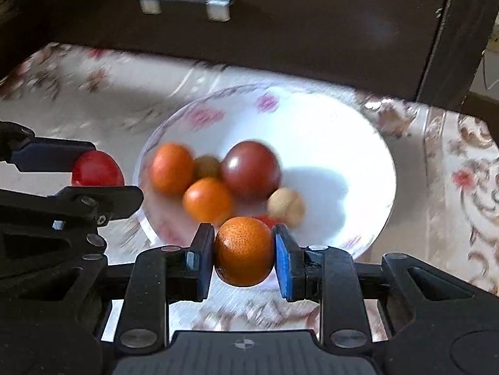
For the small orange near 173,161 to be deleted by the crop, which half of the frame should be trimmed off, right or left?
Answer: Left
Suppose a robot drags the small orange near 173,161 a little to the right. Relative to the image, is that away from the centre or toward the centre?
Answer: Toward the centre
